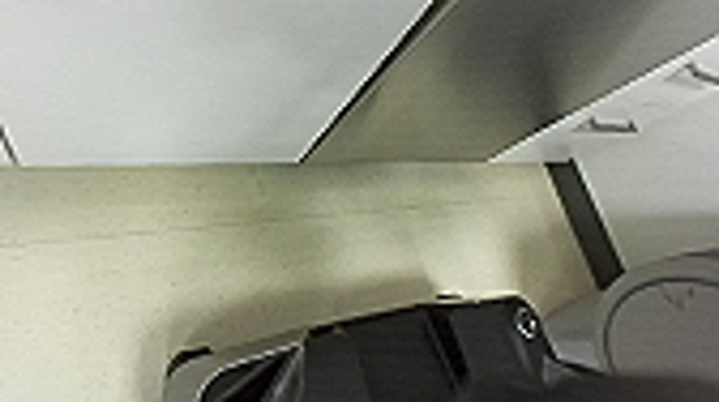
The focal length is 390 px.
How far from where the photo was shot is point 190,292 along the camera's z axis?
2.408ft

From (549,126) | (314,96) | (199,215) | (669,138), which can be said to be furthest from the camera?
(669,138)

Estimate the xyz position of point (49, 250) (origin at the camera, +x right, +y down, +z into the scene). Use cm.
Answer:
(-52.3, 8.5, 65.7)

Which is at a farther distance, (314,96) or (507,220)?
(507,220)

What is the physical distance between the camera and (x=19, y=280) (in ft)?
2.055

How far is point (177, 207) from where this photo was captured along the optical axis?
77.7 cm

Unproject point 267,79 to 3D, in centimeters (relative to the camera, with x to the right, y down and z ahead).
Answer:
(-12.9, -17.1, 54.9)

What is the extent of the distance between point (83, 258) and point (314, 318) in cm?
44.1

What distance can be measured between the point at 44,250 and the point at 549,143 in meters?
1.242

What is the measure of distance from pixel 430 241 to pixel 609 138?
2.480 ft

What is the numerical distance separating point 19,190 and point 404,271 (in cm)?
79.8

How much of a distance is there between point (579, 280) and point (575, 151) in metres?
0.452

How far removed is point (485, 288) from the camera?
44.27 inches

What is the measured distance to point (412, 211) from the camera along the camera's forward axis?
1.090 metres

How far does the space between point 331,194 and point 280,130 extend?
1.012 feet

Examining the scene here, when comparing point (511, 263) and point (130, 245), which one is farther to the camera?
point (511, 263)

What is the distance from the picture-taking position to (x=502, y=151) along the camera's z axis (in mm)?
1125

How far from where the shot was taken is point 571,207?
1452mm

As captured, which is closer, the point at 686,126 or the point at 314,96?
the point at 314,96

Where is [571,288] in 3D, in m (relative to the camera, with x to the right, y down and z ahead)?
(0.722, 0.302, 1.325)

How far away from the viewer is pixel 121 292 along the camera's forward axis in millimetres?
683

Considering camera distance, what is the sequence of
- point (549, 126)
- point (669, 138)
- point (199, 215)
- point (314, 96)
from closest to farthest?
point (314, 96)
point (199, 215)
point (549, 126)
point (669, 138)

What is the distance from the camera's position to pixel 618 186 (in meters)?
1.315
